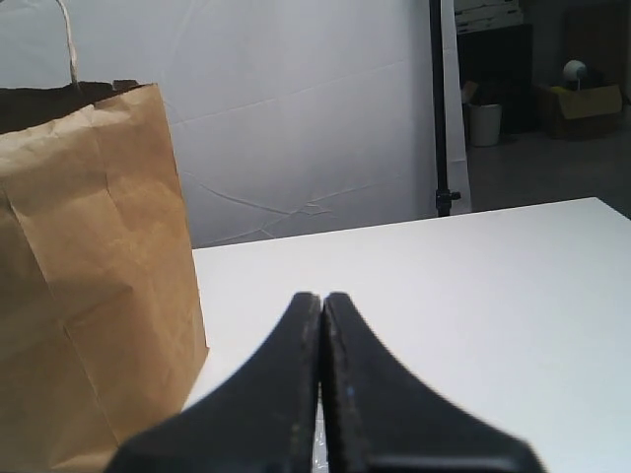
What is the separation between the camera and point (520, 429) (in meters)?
0.346

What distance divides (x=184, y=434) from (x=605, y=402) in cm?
39.1

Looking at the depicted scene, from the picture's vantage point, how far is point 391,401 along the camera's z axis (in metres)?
0.069

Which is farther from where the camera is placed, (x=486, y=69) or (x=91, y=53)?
(x=486, y=69)

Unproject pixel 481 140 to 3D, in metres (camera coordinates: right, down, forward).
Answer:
(1.268, -0.582, 3.699)

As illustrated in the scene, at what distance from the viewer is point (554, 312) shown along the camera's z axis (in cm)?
46.0

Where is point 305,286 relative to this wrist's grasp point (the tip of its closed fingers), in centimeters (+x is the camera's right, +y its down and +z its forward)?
(-1.2, 4.7, 44.7)

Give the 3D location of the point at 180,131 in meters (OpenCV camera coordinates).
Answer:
(-0.256, -0.165, 0.936)

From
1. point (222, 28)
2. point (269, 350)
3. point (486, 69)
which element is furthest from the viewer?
point (486, 69)

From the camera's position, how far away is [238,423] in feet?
0.201

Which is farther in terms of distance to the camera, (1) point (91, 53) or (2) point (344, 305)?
(1) point (91, 53)

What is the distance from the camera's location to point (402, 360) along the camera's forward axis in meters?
0.426

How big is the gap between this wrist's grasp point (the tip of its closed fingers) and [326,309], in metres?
0.018

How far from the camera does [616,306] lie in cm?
45.6

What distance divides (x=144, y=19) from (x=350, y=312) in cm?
90.8

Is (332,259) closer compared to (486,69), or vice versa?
(332,259)

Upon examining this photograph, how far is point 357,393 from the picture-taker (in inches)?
2.82

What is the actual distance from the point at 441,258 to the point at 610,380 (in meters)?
0.232

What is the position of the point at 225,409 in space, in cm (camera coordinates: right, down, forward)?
(-1.2, 2.6, 6.6)

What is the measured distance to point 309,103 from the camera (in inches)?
35.84

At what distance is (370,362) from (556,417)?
1.101 feet

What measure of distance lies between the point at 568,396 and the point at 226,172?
731mm

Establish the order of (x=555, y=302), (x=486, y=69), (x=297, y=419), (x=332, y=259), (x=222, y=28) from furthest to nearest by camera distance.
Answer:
(x=486, y=69)
(x=222, y=28)
(x=332, y=259)
(x=555, y=302)
(x=297, y=419)

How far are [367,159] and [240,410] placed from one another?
89.6 centimetres

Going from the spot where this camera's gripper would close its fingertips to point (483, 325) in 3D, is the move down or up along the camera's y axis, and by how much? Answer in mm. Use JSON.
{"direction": "down", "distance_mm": 68}

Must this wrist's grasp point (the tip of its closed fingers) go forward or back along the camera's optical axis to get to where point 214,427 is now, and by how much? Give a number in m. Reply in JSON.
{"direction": "back", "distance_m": 0.060}

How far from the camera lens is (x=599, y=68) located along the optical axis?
140.68 inches
